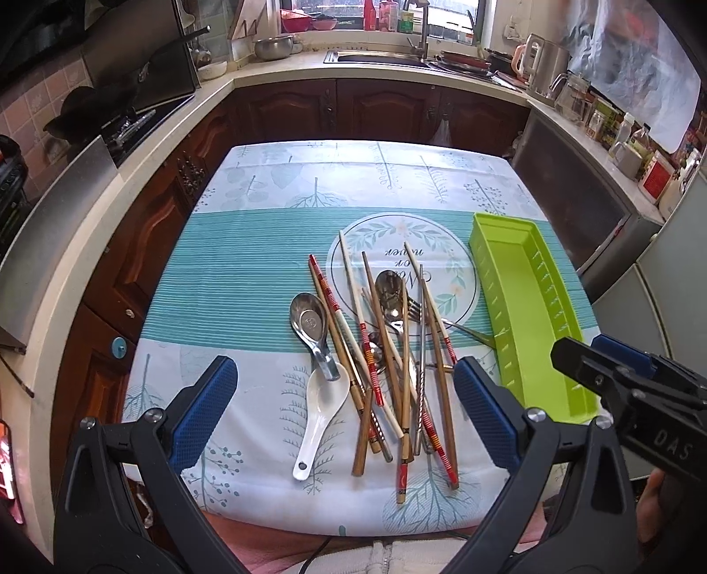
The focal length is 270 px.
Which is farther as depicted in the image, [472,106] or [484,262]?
[472,106]

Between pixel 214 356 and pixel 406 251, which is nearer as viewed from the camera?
pixel 214 356

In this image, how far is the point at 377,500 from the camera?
0.612ft

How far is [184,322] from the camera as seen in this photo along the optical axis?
29.1cm

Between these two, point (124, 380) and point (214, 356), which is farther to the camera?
point (124, 380)

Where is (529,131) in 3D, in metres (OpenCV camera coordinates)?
(0.692, -0.554, 0.749)

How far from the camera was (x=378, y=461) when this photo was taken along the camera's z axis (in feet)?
0.694

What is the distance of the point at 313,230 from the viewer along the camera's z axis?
15.01 inches

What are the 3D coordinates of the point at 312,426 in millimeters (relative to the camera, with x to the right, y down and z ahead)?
(-31, 134, 218)

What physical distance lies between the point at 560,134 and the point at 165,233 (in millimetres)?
1140

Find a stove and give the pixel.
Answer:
(128, 124)

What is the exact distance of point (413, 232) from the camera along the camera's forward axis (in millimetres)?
383

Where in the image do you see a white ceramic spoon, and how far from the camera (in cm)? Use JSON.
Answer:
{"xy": [321, 417], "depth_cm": 22.9}

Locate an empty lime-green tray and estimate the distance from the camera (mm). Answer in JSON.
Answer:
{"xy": [530, 305], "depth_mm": 308}

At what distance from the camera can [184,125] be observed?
0.459 metres

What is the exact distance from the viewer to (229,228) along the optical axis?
1.261 feet

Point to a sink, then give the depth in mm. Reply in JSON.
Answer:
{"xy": [376, 58], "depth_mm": 870}

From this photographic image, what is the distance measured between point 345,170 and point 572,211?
0.714 meters

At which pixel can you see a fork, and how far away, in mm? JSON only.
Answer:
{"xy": [460, 327], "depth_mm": 290}

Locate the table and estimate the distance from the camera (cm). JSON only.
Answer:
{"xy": [248, 274], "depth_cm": 33.4}

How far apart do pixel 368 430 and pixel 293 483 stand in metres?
0.090

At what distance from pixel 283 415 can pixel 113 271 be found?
1.174 ft

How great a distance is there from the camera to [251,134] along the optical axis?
848 millimetres
